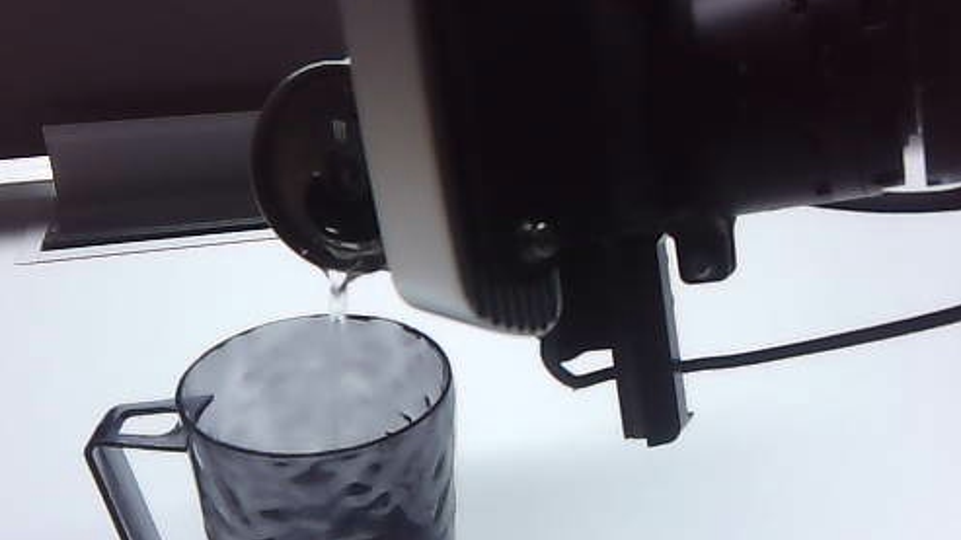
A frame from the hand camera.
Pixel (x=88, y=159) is 0.03 m above the tabletop.
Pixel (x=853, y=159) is 0.17 m above the tabletop.
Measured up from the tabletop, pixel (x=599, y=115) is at 0.19 m.
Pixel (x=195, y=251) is 0.00 m above the tabletop.
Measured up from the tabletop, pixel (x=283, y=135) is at 0.16 m.
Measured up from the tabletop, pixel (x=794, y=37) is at 0.19 m.
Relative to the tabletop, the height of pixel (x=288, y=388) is 0.07 m.
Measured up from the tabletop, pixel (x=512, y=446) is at 0.00 m.
